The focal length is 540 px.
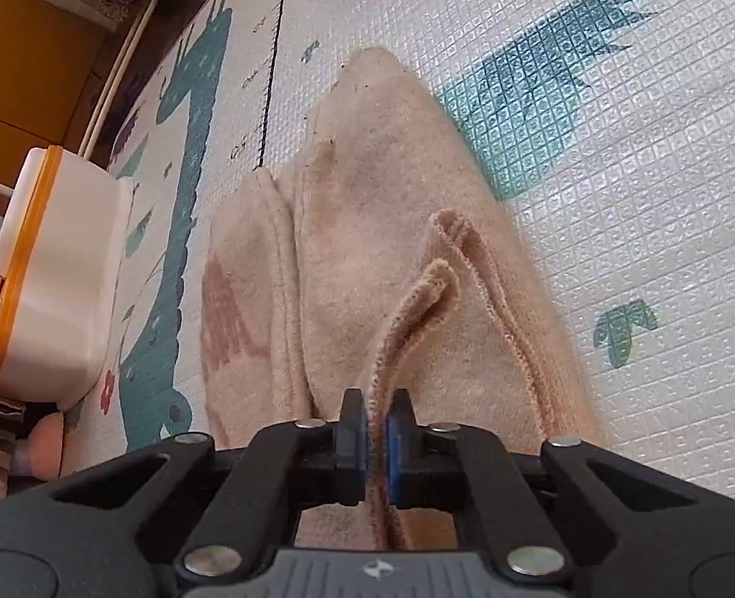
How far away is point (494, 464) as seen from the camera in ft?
0.278

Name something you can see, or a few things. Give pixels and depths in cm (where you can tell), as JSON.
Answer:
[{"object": "orange band", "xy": [21, 272]}, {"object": "mat", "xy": [712, 142], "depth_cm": 16.9}, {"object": "sweater", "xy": [381, 158], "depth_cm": 27.9}]

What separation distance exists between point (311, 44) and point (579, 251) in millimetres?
355

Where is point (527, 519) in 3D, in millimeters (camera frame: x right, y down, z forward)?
(21, 29, 66)

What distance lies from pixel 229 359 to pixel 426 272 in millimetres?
178

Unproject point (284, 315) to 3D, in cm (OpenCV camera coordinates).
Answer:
(-4.5, 0.9, 29.5)

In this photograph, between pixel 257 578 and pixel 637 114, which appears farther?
pixel 637 114

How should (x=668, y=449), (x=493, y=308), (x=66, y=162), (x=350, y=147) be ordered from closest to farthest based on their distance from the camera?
(x=668, y=449)
(x=493, y=308)
(x=350, y=147)
(x=66, y=162)

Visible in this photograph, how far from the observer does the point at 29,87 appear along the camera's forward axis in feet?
4.439

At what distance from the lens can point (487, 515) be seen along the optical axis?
0.068 meters

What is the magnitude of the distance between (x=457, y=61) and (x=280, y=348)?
191mm

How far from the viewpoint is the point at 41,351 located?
63.5 centimetres

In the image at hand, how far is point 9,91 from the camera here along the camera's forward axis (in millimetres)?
1297

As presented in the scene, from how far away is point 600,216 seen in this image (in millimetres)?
202

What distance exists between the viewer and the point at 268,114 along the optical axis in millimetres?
475

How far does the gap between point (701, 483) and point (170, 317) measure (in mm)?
480

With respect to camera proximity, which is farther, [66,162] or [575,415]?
[66,162]

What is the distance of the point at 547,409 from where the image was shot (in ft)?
0.559
